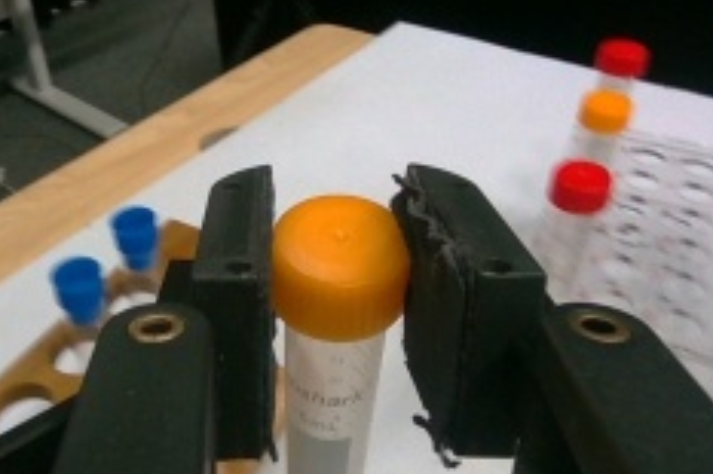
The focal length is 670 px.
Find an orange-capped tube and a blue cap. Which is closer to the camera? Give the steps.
Orange-capped tube: at (341, 261), depth ≈ 8.5 cm
Blue cap: at (74, 276), depth ≈ 21.1 cm
Compare the depths: 8.5 < 21.1
Answer: orange-capped tube
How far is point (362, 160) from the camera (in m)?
0.477
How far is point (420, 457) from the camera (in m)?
0.290
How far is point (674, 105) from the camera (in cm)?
52.1
